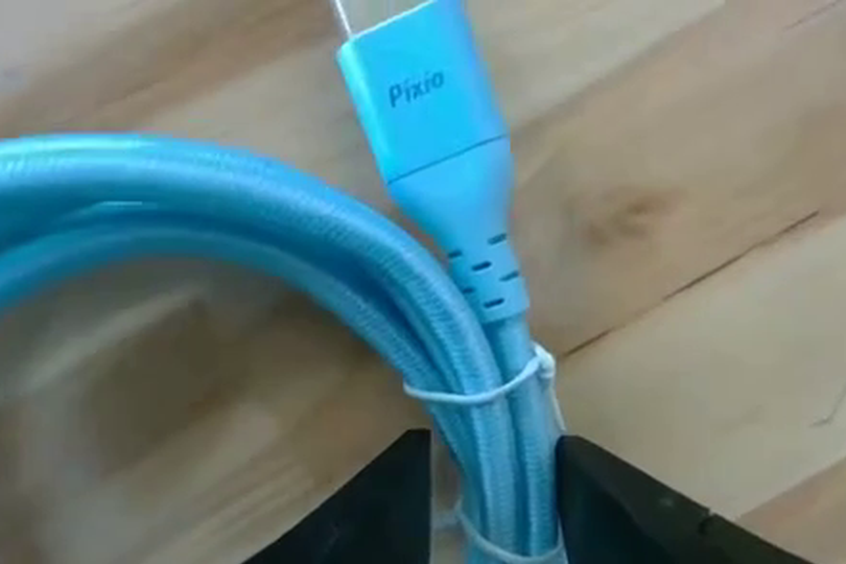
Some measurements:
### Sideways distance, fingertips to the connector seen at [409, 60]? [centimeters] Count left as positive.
1.4

